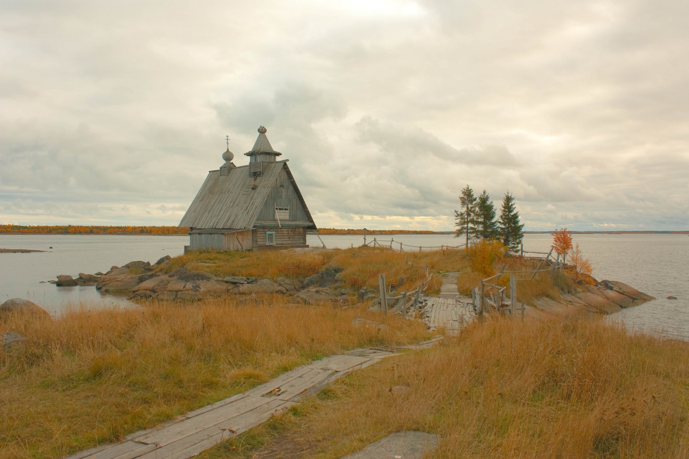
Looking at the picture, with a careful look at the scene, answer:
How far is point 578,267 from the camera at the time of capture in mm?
36688

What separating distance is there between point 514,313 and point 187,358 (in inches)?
386

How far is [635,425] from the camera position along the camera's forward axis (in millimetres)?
4703

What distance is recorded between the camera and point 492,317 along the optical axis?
11.6 metres

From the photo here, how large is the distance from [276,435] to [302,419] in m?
0.49

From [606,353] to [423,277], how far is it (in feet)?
54.3

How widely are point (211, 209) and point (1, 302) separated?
1812cm

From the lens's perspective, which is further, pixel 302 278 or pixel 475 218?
pixel 475 218

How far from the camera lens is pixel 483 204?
170 feet

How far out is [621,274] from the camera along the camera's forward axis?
46.9 meters

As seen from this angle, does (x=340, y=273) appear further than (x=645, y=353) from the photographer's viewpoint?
Yes

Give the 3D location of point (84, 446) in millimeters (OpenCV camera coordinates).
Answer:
(-3021, 2522, 5199)

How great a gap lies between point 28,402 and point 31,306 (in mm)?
7914

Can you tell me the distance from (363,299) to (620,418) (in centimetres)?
1727

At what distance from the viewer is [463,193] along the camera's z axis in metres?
55.9

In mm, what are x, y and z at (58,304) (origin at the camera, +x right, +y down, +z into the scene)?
(-15482, 4053, 24266)

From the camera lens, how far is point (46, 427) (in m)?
5.52

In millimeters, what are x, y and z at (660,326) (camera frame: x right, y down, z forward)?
(14618, 4469, 20703)

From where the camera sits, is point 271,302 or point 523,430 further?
point 271,302

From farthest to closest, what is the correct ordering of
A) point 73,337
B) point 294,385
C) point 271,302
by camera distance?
1. point 271,302
2. point 73,337
3. point 294,385

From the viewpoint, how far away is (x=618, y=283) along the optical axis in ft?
107

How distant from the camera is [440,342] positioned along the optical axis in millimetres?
9875

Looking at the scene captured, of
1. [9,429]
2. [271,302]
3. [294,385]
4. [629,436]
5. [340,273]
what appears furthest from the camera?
[340,273]
